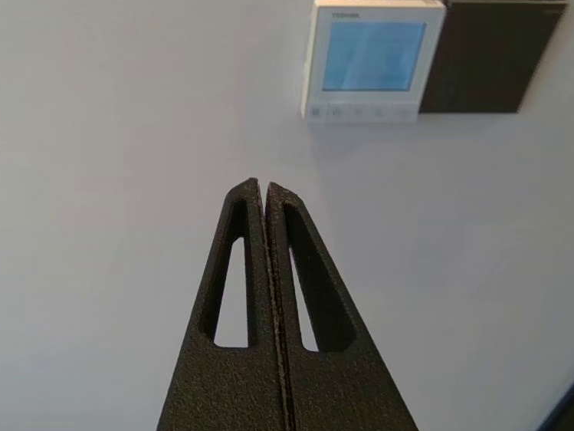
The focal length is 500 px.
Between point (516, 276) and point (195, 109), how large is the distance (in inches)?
14.15

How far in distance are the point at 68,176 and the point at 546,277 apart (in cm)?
45.9

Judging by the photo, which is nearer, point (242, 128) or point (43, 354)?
point (242, 128)

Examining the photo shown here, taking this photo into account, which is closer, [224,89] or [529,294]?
[224,89]

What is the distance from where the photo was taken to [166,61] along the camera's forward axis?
12.58 inches

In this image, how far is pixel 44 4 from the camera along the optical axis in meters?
0.283

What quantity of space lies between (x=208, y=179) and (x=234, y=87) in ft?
0.257

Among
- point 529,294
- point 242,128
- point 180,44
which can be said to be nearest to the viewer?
point 180,44

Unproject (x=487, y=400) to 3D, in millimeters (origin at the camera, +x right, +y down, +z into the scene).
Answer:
(249, 234, 667)

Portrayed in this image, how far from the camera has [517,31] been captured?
0.343 m

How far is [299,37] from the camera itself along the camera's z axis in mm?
328

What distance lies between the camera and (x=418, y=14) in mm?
314

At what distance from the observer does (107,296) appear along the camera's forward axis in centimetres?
44.2

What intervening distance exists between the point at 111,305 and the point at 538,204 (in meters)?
0.391

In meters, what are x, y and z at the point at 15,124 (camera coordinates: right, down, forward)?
(-0.189, -0.063, 0.326)

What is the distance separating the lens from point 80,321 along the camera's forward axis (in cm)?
45.7

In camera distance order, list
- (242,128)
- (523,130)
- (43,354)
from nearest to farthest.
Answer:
(242,128), (523,130), (43,354)

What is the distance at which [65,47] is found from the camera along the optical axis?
301 mm

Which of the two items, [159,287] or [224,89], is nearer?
[224,89]

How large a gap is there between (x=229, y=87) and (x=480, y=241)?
27.8 cm

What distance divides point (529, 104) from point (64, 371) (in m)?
0.490

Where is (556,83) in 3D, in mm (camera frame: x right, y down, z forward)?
(192, -95, 386)

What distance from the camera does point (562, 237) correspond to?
49.3 centimetres
